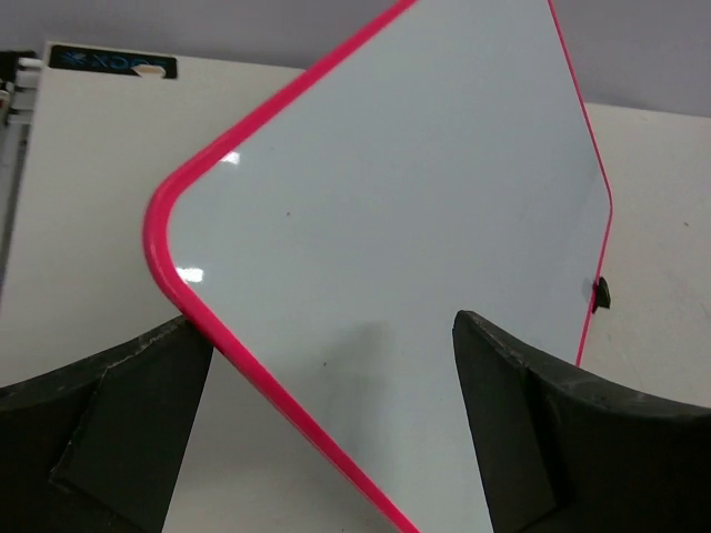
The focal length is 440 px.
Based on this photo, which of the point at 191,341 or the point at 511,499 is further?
the point at 191,341

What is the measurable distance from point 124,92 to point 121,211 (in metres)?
0.141

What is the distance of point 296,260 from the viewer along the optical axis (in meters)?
0.161

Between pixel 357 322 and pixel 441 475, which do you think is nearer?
pixel 357 322

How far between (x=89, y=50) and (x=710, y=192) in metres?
0.789

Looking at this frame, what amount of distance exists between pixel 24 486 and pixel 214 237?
8.6 centimetres

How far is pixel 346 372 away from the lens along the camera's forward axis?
0.570 feet

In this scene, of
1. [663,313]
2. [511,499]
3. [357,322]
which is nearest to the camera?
[511,499]

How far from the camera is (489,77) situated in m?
0.284

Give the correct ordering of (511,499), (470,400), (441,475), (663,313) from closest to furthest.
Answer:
(511,499)
(470,400)
(441,475)
(663,313)

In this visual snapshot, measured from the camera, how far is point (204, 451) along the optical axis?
0.896 feet

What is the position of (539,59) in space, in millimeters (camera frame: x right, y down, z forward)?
(156, -171, 350)

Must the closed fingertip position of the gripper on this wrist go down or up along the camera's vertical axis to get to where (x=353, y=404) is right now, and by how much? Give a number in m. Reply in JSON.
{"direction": "down", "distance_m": 0.037}

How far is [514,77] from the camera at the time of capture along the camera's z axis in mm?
312

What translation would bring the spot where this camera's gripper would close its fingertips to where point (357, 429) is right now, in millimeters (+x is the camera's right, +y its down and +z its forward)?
(9, 47, 25)

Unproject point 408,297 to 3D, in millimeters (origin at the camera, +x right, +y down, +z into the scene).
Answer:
(29, 12, 205)

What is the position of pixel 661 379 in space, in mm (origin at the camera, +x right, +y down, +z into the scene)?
(295, 102, 405)

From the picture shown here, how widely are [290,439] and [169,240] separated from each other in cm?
20.3

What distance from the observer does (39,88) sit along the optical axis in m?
0.386

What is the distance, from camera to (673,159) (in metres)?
0.623

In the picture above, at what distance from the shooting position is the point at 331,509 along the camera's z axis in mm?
275

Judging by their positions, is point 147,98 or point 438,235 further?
point 147,98

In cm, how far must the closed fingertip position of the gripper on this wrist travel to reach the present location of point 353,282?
3.4

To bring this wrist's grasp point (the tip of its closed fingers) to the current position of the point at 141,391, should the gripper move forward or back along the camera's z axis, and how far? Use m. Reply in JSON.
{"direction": "back", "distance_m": 0.049}

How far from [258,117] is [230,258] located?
5.2 cm

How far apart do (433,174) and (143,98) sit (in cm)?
32.2

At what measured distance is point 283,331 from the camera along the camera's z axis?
154mm
